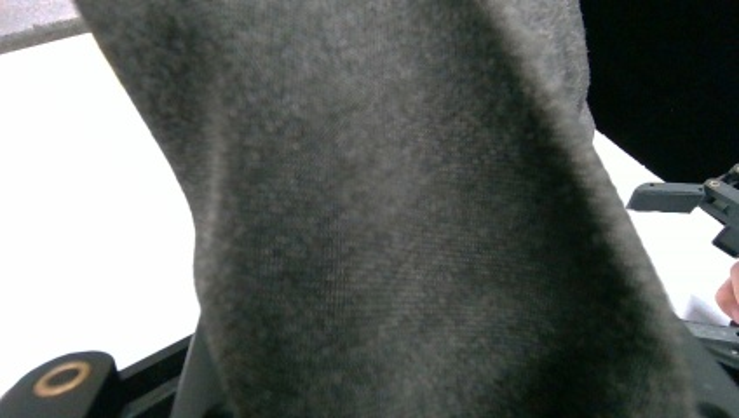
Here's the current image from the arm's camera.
### quick check: pixel 633,166 or pixel 673,192 closer to cam?
The nearer one is pixel 673,192.

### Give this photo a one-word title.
Fabric

### How far would I have to move to get from the cloth seen at 393,227 to pixel 474,150 in a straight line?
1.8cm or so.

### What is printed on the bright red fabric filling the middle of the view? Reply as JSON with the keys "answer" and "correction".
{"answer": null, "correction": "The fabric is dark grey, not bright red, and no print is visible on it."}

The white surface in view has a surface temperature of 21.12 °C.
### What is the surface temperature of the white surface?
The white surface is at 21.12 °C.

### Is pixel 93,131 nearer to the camera than the cloth seen at 393,227, or the other way round?
The cloth seen at 393,227 is closest.

### Estimate the distance between the camera and pixel 119,164.
Maybe 25.0cm.

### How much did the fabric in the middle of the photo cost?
Can't tell from the photo

